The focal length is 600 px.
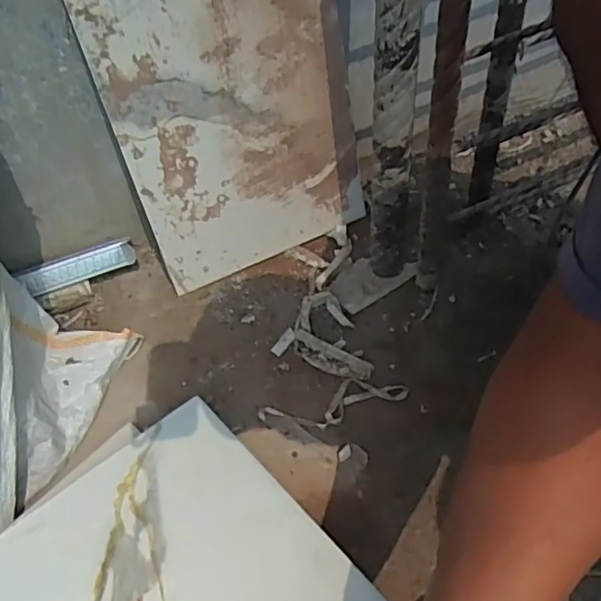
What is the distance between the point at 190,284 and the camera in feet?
2.375

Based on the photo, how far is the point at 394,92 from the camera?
55.7 centimetres

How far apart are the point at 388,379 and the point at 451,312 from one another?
0.118m

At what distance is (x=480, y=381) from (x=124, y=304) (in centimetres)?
41.8

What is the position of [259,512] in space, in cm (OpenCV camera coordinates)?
(-3.3, 16.3, 47.3)

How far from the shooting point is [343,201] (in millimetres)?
759

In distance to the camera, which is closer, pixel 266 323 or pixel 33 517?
pixel 33 517

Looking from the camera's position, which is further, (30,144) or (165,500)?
(30,144)

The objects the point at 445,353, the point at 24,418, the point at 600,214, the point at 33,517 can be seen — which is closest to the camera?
the point at 600,214

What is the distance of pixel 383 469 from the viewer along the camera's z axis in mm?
594

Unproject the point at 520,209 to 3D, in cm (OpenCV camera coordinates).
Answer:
(28.8, -12.2, 80.6)

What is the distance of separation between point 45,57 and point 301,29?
0.260 m

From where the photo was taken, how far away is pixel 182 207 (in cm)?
66.1

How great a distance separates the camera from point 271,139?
66.7 cm

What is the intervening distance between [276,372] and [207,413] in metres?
0.143

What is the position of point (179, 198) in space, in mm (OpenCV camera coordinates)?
(-135, -114, 655)

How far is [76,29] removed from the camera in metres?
0.527

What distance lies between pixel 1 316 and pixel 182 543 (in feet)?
0.752

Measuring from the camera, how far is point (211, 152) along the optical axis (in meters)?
0.644

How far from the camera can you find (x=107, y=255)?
0.704 m

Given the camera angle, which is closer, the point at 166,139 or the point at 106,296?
the point at 166,139

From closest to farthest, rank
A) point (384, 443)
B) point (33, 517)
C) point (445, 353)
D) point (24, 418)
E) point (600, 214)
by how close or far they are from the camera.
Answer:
1. point (600, 214)
2. point (33, 517)
3. point (24, 418)
4. point (384, 443)
5. point (445, 353)

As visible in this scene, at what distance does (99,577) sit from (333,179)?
1.621 feet
